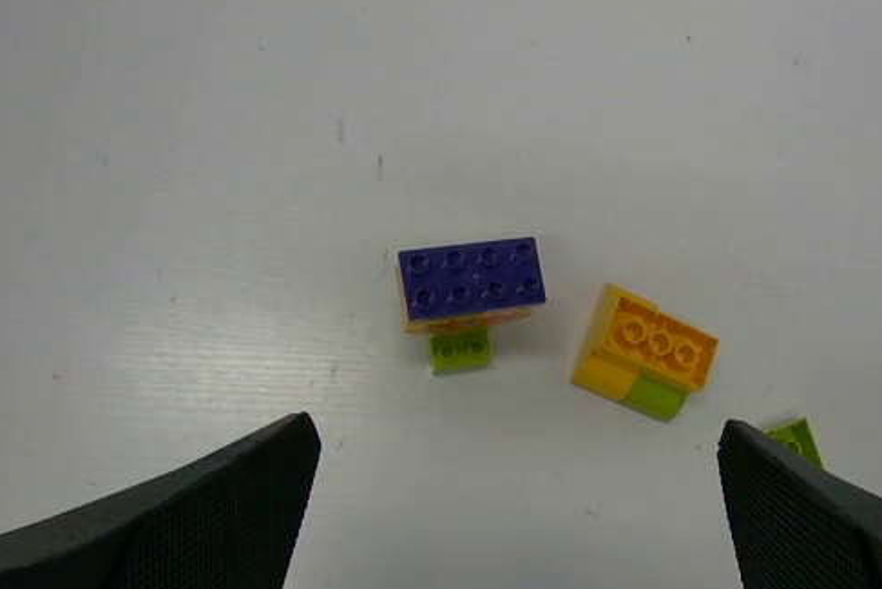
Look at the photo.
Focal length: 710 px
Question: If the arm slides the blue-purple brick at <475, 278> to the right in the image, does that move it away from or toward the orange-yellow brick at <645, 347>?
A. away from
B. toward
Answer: B. toward

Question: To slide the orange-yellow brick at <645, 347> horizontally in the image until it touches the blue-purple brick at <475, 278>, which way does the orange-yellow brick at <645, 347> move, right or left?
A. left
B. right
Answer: A. left

